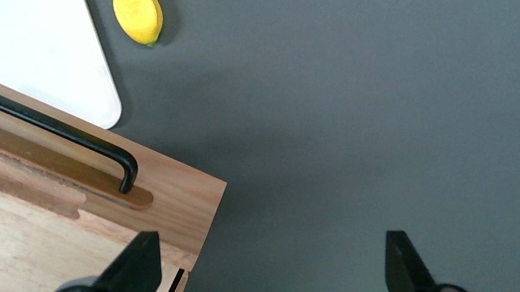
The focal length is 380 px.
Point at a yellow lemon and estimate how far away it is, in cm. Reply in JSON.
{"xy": [137, 12], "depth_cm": 49.4}
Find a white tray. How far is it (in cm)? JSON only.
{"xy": [30, 28], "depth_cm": 53.0}
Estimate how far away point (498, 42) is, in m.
0.56
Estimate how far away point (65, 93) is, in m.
0.55
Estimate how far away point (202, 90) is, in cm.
56.2
